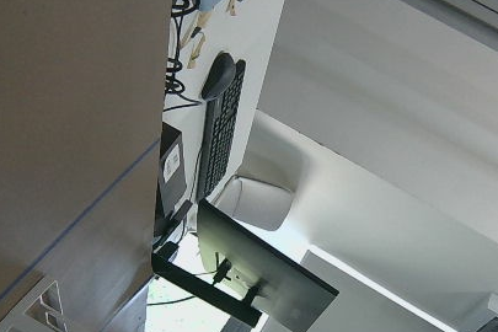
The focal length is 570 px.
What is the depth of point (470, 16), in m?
0.478
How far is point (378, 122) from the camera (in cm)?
255.1
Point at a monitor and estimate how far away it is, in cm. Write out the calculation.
Location: (258, 272)
Edge pixels: (196, 231), (318, 314)
Size in pixels = sqrt((318 - 196)^2 + (314 - 231)^2) = 148 px
Real size: about 31.2 cm
Distance from the camera = focal length * real size / size in pixels = 570 * 31.2 / 148 = 120.2 cm
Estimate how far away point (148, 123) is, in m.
0.759
